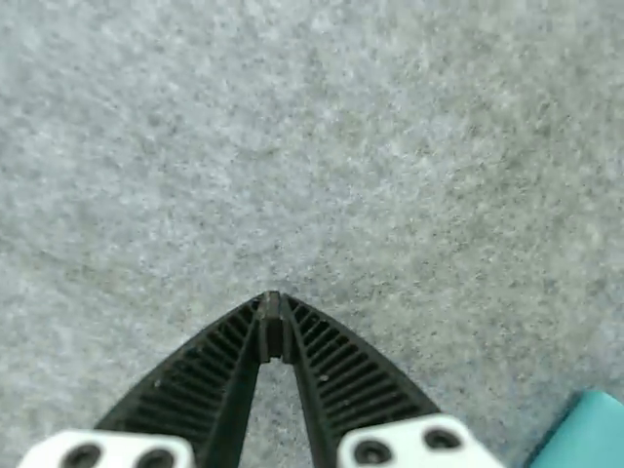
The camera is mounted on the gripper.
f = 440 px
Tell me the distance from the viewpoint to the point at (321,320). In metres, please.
0.109m

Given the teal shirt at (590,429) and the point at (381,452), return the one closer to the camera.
The point at (381,452)

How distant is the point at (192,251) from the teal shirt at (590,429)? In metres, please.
0.133m

